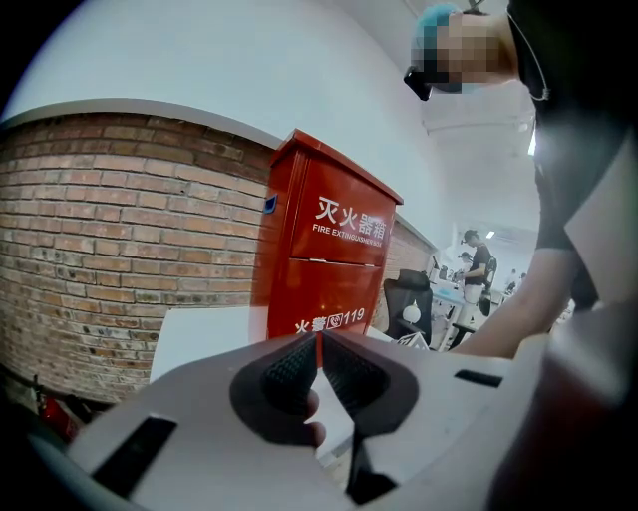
Guess how far the point at (x=379, y=321) is from the lens. In cm, please. Leave out the unit.
166
What's the range from the camera to the point at (x=332, y=182) (cm)? Leave out the unit.
27
From where the camera is, is the point at (x=369, y=145) the more distant one compared to the point at (x=418, y=273)?
No.
what is distance of the point at (x=432, y=262) to the camera
In cm, please. Leave out the unit.
263
Where along the depth axis is the point at (x=282, y=272), counting from the camera (cm)? Leave out the unit.
25
What's the z-distance of the point at (x=261, y=299) from the camera (cm)? Leave out the unit.
30
Say how far the point at (x=282, y=272) is from the point at (x=369, y=145). In cm, please. Leave out the unit.
93
